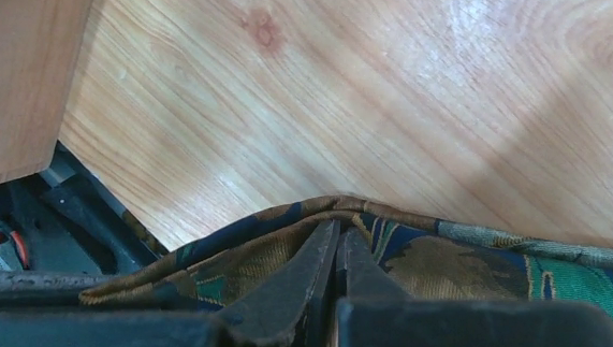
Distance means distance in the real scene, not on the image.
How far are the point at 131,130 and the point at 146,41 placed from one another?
4.1 centimetres

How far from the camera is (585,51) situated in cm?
10.4

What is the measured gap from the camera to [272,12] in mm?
150

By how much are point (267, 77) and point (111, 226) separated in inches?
5.17

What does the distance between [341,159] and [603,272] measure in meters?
0.083

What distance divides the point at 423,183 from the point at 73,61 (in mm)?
163

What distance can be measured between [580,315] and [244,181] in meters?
0.154

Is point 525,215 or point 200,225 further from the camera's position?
point 200,225

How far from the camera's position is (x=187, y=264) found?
5.14 inches

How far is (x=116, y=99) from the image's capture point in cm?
20.6

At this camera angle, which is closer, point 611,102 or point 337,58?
point 611,102

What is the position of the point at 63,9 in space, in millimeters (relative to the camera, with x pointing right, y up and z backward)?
(-93, 64, -189)

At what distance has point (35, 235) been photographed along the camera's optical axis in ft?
0.866

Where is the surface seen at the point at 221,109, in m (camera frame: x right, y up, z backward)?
(-0.031, 0.024, -0.175)

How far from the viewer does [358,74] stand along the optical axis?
0.140 m

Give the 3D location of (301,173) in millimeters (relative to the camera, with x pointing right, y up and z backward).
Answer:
(-1, 0, -163)

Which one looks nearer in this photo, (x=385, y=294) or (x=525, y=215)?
(x=385, y=294)

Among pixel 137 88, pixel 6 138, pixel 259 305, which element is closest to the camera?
pixel 259 305

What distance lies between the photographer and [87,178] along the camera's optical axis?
0.793ft

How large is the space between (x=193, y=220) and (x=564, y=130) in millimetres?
149

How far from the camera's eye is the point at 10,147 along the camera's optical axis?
22.2cm

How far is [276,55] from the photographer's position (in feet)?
0.506

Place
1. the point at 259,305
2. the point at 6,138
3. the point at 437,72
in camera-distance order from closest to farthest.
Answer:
the point at 259,305 → the point at 437,72 → the point at 6,138
